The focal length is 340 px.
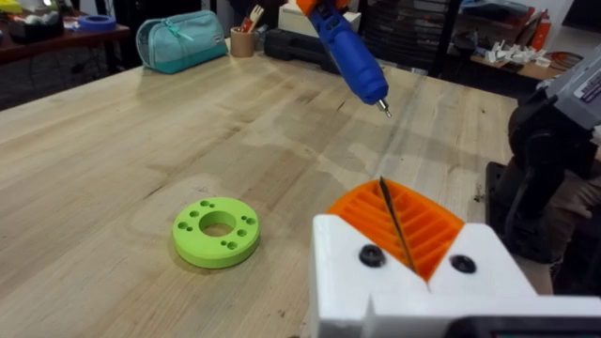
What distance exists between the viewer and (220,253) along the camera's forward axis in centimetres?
32.9

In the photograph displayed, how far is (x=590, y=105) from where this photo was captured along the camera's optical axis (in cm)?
33.3

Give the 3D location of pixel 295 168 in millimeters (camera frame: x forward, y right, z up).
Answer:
(493, -4, 6)

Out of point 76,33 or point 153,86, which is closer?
point 153,86

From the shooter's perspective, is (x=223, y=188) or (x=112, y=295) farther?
(x=223, y=188)

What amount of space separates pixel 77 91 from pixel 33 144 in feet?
0.567

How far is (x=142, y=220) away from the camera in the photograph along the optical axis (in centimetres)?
37.7

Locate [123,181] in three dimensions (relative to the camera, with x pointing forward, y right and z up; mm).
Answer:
(425, -217, -11)

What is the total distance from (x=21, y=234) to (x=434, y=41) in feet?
4.930

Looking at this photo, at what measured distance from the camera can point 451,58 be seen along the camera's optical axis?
143.6 centimetres

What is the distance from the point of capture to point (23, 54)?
1.078 m

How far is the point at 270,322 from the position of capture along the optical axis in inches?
11.79

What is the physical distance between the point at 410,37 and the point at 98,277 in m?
1.483

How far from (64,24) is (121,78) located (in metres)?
0.824

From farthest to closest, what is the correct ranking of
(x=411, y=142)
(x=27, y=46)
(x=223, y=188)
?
(x=27, y=46) → (x=411, y=142) → (x=223, y=188)

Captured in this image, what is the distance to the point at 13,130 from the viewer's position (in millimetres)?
484

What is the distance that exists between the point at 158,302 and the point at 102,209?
0.145 metres

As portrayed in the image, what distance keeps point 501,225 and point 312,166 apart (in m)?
0.256

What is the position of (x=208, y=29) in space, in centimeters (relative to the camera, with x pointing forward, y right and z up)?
(78.4, -20.6, 32.8)

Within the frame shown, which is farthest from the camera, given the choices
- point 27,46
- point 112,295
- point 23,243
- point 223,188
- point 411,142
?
point 27,46

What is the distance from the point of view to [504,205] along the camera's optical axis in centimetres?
45.3

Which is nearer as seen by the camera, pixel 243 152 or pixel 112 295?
pixel 112 295

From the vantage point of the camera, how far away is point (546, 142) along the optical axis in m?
0.368
